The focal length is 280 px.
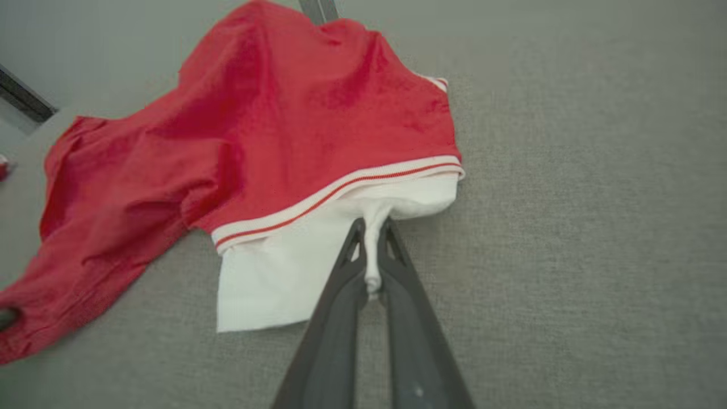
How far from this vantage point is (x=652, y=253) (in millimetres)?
135

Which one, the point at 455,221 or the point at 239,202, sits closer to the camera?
the point at 455,221

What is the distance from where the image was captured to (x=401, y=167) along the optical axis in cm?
17.5

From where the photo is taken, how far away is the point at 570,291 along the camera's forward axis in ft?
0.443

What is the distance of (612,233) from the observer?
14.4cm

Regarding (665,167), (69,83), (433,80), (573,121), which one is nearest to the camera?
(665,167)

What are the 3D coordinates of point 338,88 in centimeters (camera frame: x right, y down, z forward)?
(-1.8, -8.7, 21.1)

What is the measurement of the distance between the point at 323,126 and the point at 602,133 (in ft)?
0.615

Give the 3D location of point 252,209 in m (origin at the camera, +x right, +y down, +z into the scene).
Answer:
(-0.073, 0.004, 0.186)

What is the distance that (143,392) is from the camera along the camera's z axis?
0.517 ft

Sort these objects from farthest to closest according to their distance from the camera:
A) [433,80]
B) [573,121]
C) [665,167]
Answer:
1. [433,80]
2. [573,121]
3. [665,167]

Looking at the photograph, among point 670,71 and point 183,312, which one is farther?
point 670,71

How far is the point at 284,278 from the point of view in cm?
15.2

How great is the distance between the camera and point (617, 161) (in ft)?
0.541

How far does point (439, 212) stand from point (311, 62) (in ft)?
0.517

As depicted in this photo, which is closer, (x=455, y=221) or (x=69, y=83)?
(x=455, y=221)

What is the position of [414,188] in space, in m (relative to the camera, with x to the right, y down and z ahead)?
(0.031, -0.009, 0.166)

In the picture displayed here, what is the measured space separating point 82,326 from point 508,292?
11.02 inches

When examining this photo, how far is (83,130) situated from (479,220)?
0.379 meters

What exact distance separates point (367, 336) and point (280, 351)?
0.160 feet

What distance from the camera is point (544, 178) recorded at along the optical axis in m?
0.169

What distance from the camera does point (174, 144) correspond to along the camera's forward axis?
20.7 cm

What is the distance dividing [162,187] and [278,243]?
88 millimetres
